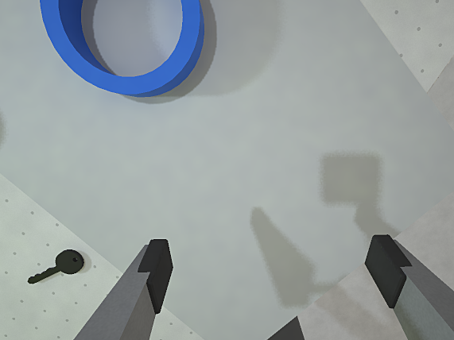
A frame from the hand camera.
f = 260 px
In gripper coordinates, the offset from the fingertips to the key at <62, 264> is 16.5 cm left, 9.8 cm down and 8.8 cm forward.
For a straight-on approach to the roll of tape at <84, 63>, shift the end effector 11.1 cm left and 5.9 cm up.
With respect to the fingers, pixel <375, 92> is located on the right.
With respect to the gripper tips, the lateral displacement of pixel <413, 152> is 13.2 cm right.
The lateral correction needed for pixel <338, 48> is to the right.
